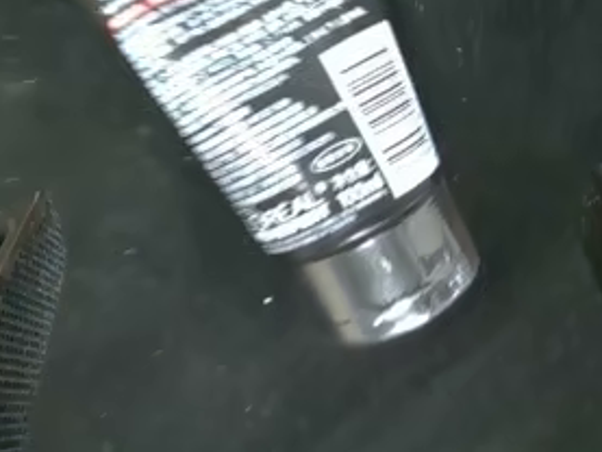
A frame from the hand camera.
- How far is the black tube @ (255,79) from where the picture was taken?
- Approx. 156 mm
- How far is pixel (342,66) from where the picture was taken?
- Approx. 156 mm
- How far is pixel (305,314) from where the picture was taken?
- Approx. 219 mm
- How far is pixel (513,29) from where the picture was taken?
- Approx. 198 mm
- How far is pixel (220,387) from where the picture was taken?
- Approx. 222 mm
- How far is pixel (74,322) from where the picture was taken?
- Approx. 200 mm
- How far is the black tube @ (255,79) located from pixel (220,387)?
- Approx. 108 mm
